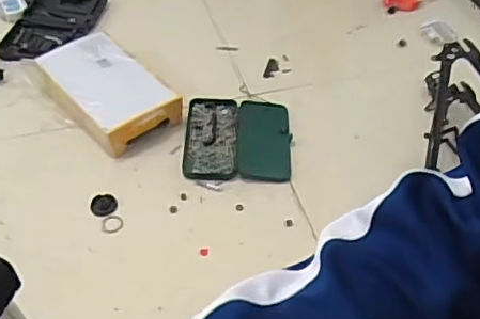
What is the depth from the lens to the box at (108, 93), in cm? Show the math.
Edge pixels: (35, 60), (181, 119)
Real span parallel to the image plane ≈ 38.0 cm
Span in pixels = √((181 − 35)² + (119 − 60)²) = 157 px
Focal length ≈ 610 px
Distance from the camera = focal length × real span / span in pixels = 610 × 38.0 / 157 = 147.6 cm
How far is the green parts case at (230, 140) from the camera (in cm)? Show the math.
Edge pixels: (184, 140), (291, 140)
Real span parallel to the image plane ≈ 25.3 cm
Span in pixels = 291 − 184 = 107 px
Distance from the camera = focal length × real span / span in pixels = 610 × 25.3 / 107 = 144.2 cm
